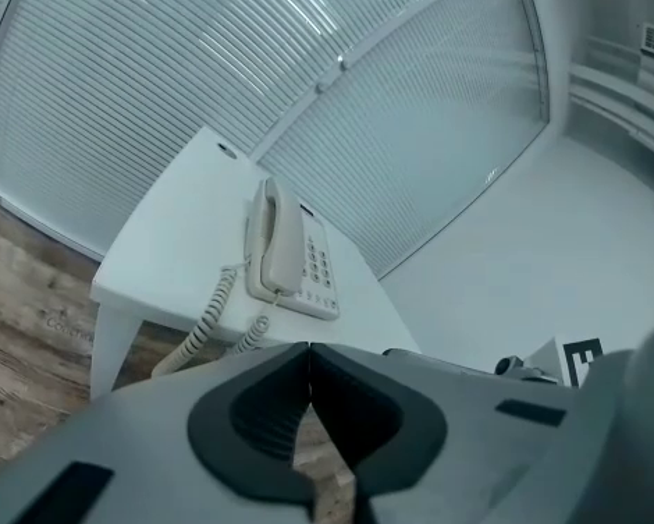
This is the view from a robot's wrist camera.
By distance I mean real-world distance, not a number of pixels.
Point 202,135 lies at a distance from point 361,227 of about 77.6 cm.
Point 163,160 lies at a distance from point 322,206 of about 61.3 cm.
Point 468,128 lies at a distance from point 180,144 of about 120.1 cm.
The depth of point 361,227 is 101.0 cm.
Measured from the camera, point 202,135 is 41.7 cm away.
Point 148,172 sits 50.7 cm from the camera.
